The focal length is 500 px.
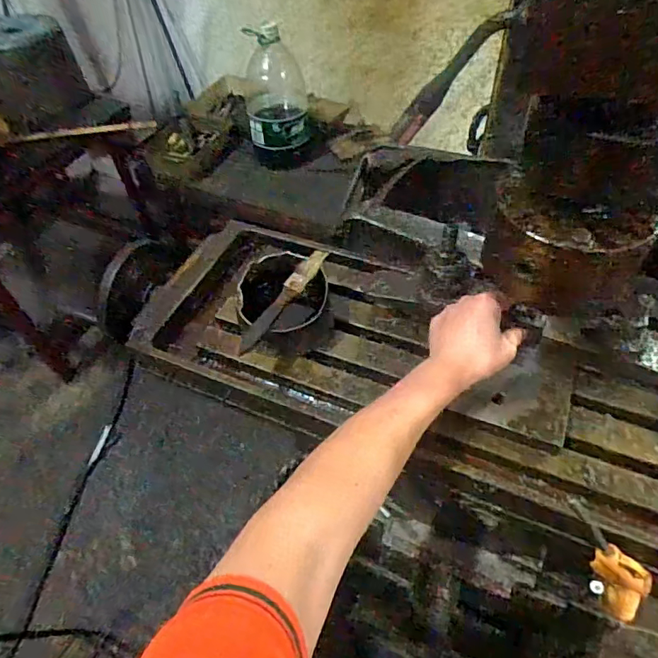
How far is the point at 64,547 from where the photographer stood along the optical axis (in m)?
0.379

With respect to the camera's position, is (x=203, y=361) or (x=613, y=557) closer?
(x=613, y=557)

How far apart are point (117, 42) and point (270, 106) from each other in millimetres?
733

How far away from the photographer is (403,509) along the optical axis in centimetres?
59.8

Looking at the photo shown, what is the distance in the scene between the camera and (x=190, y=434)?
541 mm

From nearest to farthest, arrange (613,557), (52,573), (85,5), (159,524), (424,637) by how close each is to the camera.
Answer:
(52,573), (613,557), (159,524), (424,637), (85,5)

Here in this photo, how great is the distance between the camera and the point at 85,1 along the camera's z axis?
5.814 ft

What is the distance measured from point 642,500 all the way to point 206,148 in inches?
68.49

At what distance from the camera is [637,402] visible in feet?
1.645

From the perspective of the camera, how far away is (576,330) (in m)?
0.502

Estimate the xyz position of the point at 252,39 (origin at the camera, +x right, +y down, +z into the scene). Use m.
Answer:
(-0.208, -0.789, 1.367)

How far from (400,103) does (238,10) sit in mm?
786

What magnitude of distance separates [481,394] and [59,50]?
1.529m

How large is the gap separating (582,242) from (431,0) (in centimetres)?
136.1

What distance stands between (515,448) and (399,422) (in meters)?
0.168

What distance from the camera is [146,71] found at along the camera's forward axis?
75.64 inches

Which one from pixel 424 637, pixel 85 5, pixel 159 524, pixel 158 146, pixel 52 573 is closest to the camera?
pixel 52 573

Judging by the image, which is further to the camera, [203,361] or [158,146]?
[158,146]

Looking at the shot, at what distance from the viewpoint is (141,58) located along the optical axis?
1.882m

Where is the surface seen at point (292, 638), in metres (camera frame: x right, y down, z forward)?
(-0.018, 0.152, 0.246)

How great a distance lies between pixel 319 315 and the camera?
565mm

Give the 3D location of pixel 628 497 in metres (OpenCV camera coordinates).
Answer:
(0.270, 0.152, 0.451)

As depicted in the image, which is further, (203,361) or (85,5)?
(85,5)
